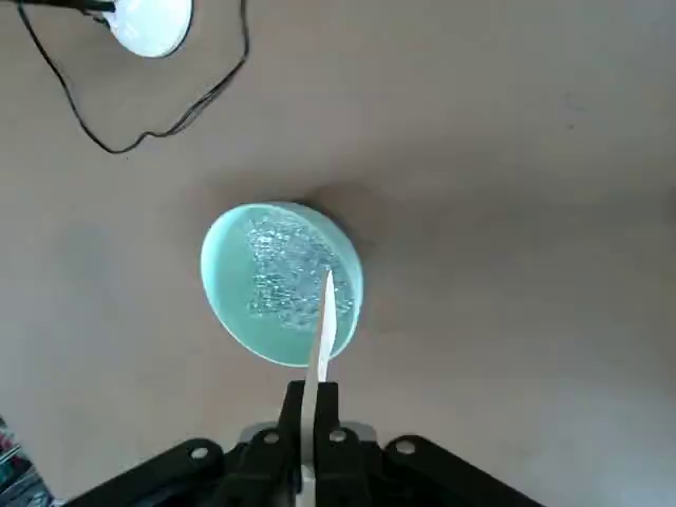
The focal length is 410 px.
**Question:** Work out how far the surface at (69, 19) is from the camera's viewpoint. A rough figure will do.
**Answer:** 22 in

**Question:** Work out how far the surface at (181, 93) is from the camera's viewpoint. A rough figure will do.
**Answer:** 21 in

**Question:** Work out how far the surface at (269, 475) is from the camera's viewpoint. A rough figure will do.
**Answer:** 4 in

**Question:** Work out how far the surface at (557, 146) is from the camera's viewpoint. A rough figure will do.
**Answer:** 15 in

